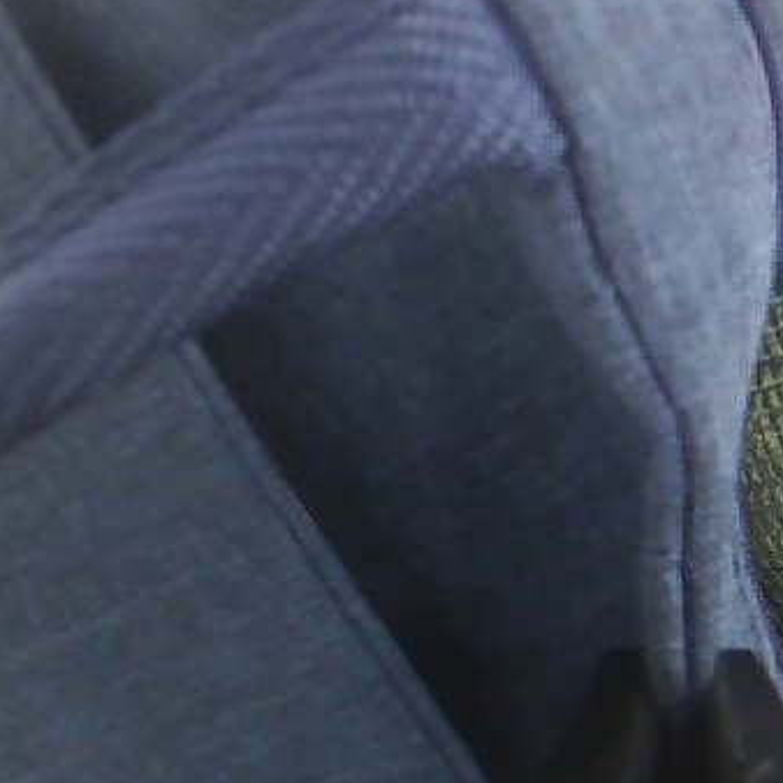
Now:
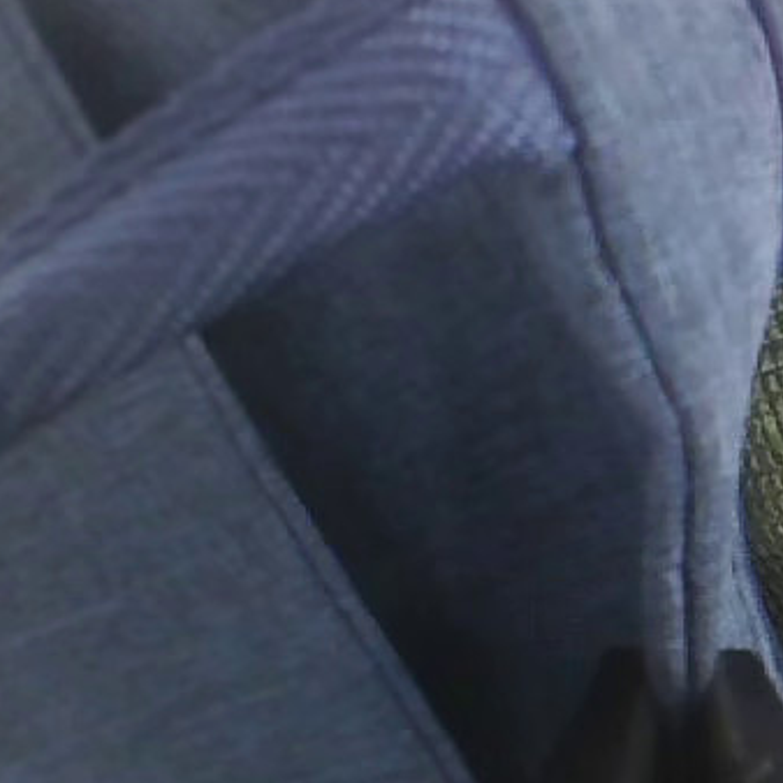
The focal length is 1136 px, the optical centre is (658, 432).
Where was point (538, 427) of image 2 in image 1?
moved
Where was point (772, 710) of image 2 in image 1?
on the gripper
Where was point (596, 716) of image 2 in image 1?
on the gripper
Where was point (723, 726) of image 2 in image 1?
on the gripper
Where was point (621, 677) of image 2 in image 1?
on the gripper
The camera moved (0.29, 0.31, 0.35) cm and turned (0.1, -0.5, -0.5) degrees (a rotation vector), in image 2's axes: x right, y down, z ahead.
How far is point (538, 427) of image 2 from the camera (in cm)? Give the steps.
Match in image 1: it moved, so can't triangulate
Depth: about 10.6 cm
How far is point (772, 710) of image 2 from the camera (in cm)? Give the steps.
Match in image 1: it moves with the camera, so can't triangulate
Depth: about 10.2 cm
